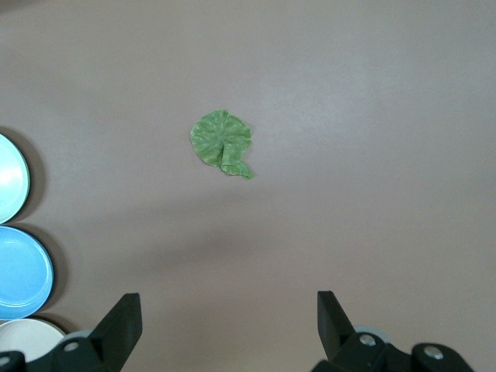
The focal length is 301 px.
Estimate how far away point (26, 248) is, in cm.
60.9
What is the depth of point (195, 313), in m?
0.626
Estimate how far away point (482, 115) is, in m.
0.561
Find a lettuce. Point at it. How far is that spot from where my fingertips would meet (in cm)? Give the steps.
Where the fingertips would meet: at (230, 296), depth ≈ 16.4 cm
Lettuce: at (222, 141), depth ≈ 57.8 cm
Ahead = object depth − fingertip depth = 57.8 − 16.4 = 41.4 cm
Right of the fingertips ≈ -4.1 cm
Down from the fingertips ≈ -14.6 cm
Straight-line distance = √(ahead² + right² + down²) = √(41.4² + (-4.1)² + (-14.6)²) = 44.1 cm
